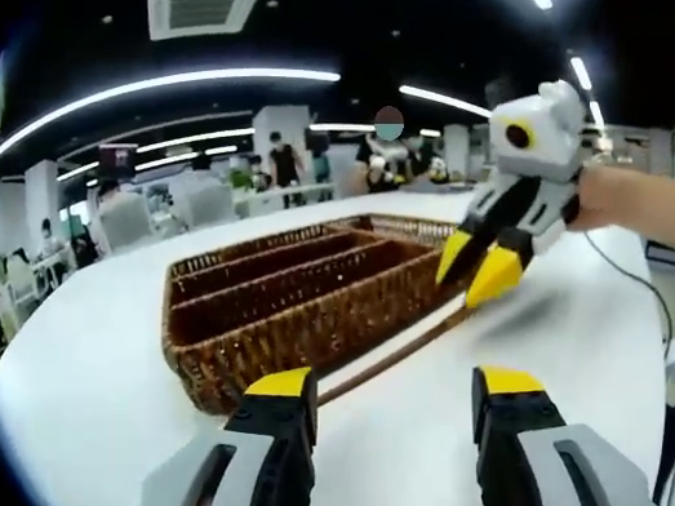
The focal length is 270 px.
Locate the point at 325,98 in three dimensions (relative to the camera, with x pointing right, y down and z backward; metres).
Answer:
(-0.255, -2.340, -3.714)

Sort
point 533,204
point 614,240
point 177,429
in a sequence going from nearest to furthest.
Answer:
point 177,429, point 533,204, point 614,240

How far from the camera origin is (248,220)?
99.2 centimetres

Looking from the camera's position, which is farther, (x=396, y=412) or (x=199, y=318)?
(x=199, y=318)

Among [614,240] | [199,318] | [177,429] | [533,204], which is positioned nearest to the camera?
[177,429]

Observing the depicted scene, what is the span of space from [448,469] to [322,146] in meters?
3.898

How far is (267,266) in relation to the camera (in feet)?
1.053

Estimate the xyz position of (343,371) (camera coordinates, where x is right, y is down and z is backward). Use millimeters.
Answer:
(3, 82, -178)

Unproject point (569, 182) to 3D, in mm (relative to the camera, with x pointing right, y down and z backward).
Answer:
(179, -57, -152)

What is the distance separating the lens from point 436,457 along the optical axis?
9.9cm

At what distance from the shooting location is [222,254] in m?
0.362

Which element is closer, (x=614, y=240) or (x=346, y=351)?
(x=346, y=351)

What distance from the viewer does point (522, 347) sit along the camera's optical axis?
0.520 ft

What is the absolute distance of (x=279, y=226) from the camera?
2.508 feet

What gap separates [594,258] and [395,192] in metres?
1.099

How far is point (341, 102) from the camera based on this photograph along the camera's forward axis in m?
3.787

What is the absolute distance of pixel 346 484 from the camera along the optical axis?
0.094m

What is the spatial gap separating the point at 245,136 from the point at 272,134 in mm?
683

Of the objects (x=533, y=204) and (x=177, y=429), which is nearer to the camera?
(x=177, y=429)

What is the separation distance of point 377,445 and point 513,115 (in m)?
0.236

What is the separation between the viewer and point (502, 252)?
6.50 inches

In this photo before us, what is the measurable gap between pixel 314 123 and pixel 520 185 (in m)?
4.073

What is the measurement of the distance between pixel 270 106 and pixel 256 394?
4101 mm
